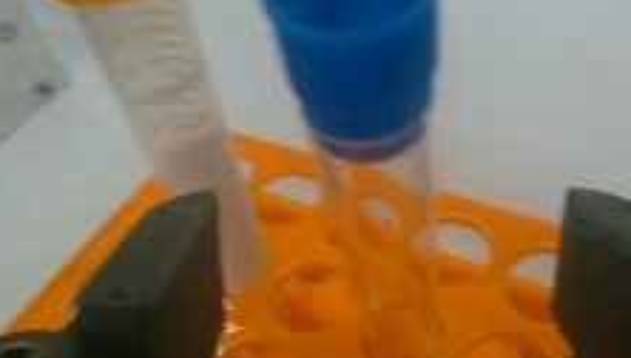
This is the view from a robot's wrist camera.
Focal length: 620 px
Distance from camera: which is greater, the blue-capped tube @ (362, 126) or point (15, 169)?
=> point (15, 169)
does the camera sit more than 10 cm from point (584, 288)
=> no
Please give distance of the blue-capped tube @ (362, 126) from point (581, 15).
=> 23.3 cm
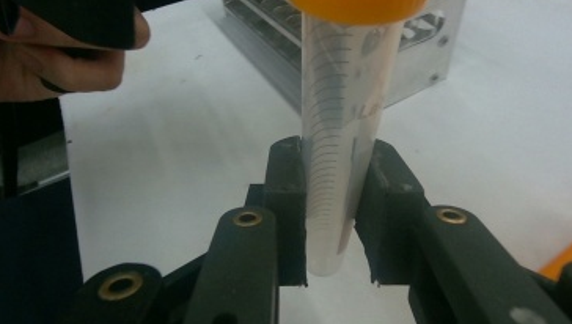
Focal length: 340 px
does the camera sit more than 20 cm from point (407, 126)
=> yes
Please give distance of point (439, 269) from point (189, 184).
=> 19.1 cm
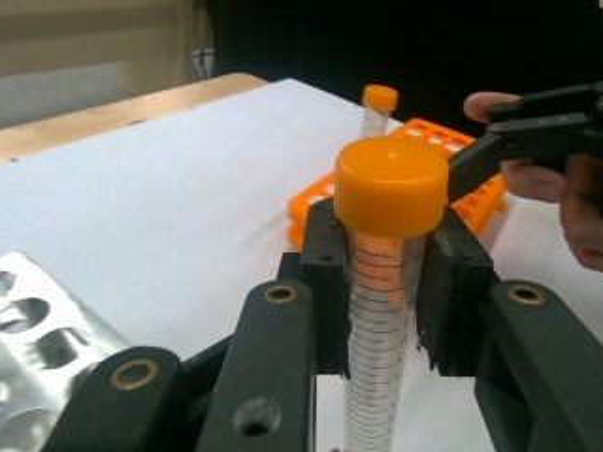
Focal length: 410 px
does the camera sit more than 14 cm from the orange-capped tube @ (385, 247)
=> no
Please give distance of the orange-capped tube @ (385, 247) from point (291, 85).
=> 57.5 cm
